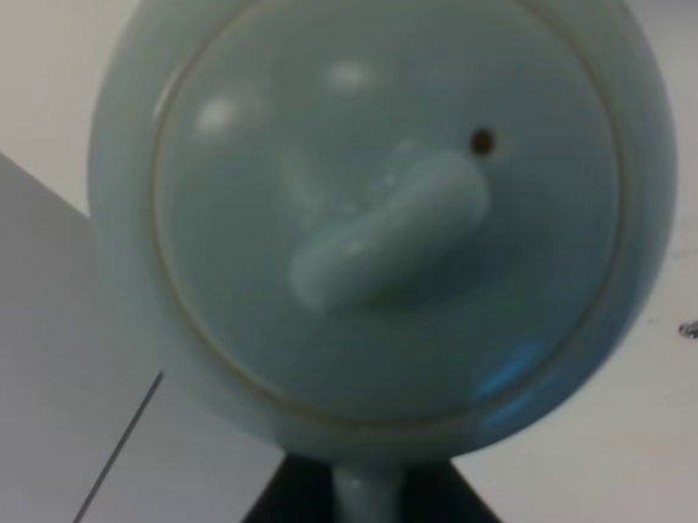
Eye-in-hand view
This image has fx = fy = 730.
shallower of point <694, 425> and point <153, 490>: Point <694, 425>
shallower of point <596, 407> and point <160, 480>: Point <596, 407>
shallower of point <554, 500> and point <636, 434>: Point <636, 434>
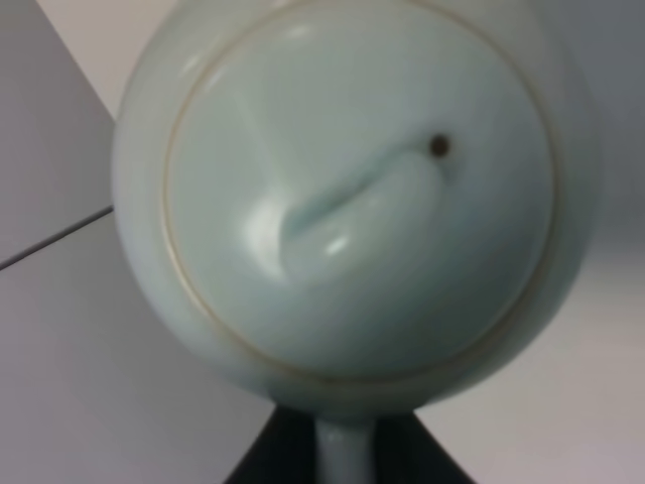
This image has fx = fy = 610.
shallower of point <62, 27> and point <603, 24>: Point <603, 24>
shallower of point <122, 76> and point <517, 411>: Point <517, 411>
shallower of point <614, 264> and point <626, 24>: Point <626, 24>
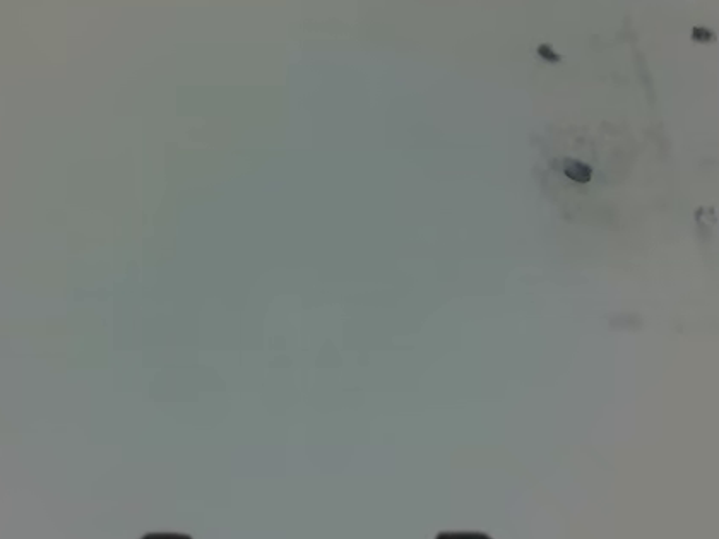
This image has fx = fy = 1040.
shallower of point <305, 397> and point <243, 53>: Point <305, 397>
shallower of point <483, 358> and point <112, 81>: Point <483, 358>
